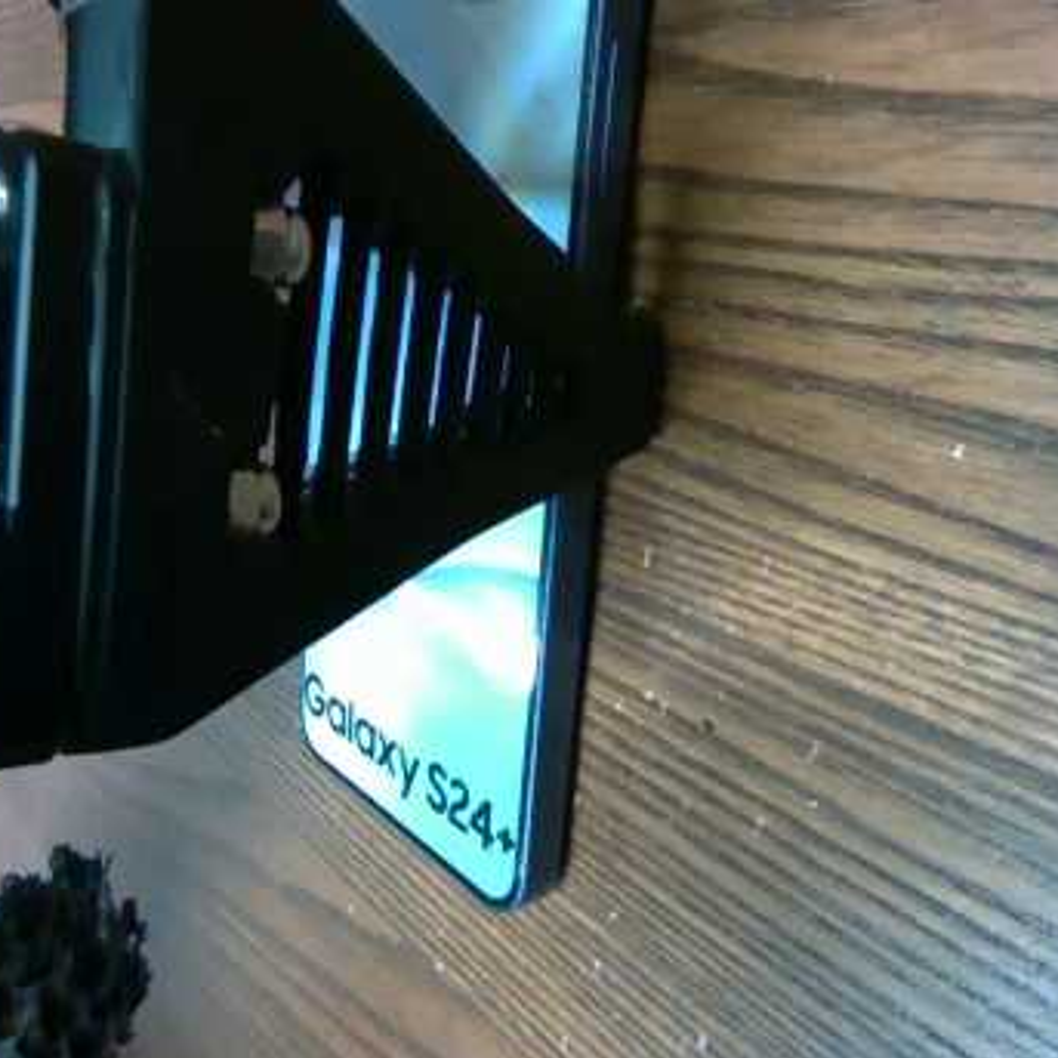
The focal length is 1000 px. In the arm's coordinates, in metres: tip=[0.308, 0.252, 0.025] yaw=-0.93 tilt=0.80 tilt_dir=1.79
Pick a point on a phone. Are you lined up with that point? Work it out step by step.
Phone: at (442, 680)
Going straight down, the gripper lands at: (842, 809)
Offset right in the picture ≈ -0.074 m
Offset up in the picture ≈ 0.003 m
Picture right, in the arm's axes = (cos(yaw), sin(yaw)) = (cos(-0.93), sin(-0.93)) = (0.598, -0.802)
Picture up, in the arm's axes = (-sin(yaw), cos(yaw)) = (0.802, 0.598)
Move = offset right × picture right + offset up × picture up = -0.074 × (0.598, -0.802) + 0.003 × (0.802, 0.598) = (-0.042, 0.061) m
New position = tip + move = (0.308, 0.252) + (-0.042, 0.061) = (0.266, 0.313) m
Distance to move = √((-0.042)² + 0.061²) = 0.074 m
Lined up (within 0.02 m)? 0.074 ≥ 0.02, so no
